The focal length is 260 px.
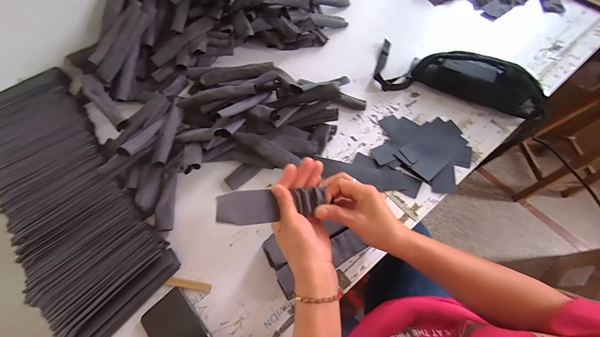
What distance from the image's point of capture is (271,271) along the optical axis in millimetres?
477

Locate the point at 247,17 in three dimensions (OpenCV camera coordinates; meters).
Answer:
(-0.135, -0.392, 0.678)

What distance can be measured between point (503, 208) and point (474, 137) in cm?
93.8

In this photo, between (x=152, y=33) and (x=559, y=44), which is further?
(x=559, y=44)

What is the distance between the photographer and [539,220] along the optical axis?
1.270 meters

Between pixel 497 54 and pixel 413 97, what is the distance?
459 mm

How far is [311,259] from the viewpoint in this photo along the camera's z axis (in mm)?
331

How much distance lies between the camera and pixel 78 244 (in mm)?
474

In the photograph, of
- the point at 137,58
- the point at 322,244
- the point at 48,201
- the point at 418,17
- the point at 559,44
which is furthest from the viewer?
the point at 418,17

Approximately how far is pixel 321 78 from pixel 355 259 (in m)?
0.489

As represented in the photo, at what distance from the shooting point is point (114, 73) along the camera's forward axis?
63.2 cm

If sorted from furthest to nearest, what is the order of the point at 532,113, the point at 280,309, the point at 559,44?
the point at 559,44
the point at 532,113
the point at 280,309

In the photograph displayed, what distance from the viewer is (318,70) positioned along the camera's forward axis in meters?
0.738

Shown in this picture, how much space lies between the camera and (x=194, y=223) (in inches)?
20.81

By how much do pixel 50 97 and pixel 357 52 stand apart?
0.786 metres

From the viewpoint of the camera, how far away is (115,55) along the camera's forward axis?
0.614m

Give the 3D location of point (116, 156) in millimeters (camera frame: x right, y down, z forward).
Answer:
(-356, -22, 504)

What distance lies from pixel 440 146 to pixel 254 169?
42.3 centimetres

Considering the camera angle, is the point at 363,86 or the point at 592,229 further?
the point at 592,229

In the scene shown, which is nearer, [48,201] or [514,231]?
[48,201]

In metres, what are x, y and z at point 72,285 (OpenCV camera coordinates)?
(-0.386, 0.198, 0.442)

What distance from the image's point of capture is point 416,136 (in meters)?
0.605

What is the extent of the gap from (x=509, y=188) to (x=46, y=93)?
1.869 metres
